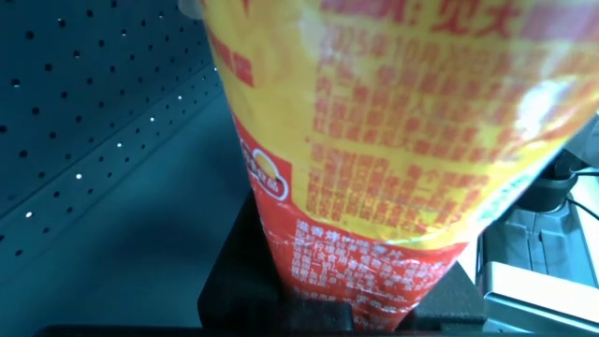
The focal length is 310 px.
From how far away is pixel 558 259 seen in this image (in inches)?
16.53

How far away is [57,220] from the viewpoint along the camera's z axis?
0.297 metres

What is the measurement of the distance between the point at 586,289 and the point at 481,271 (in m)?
0.125

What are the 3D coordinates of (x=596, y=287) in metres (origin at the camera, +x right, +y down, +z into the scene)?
(0.391, 0.152, 0.397)

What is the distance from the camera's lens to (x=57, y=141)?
282 millimetres

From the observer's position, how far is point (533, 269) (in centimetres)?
41.0

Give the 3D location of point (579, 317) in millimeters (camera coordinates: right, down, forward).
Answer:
(344, 178, 369)

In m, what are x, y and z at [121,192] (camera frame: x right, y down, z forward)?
(-0.200, 0.023, 0.343)

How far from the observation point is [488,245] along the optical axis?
42.9 cm

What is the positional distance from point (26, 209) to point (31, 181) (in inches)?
1.02

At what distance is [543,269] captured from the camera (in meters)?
0.411

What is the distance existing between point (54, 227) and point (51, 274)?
0.046 meters

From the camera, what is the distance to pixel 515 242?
0.433 metres

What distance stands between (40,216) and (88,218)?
0.133ft

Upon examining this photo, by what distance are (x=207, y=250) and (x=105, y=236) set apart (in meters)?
0.103

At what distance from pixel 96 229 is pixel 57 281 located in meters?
0.056

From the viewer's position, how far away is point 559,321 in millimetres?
375

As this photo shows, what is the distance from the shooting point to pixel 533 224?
453 millimetres
